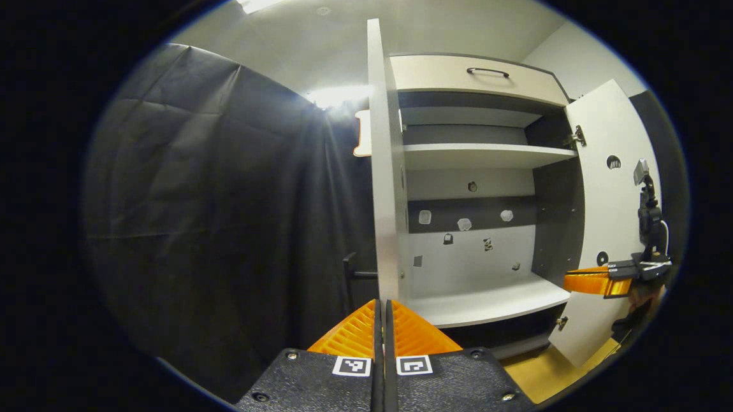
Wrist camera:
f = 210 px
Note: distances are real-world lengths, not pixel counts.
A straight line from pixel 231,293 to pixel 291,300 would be 32.7 centimetres long.
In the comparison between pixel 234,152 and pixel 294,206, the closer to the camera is pixel 234,152.
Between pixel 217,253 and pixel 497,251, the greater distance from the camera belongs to pixel 497,251.
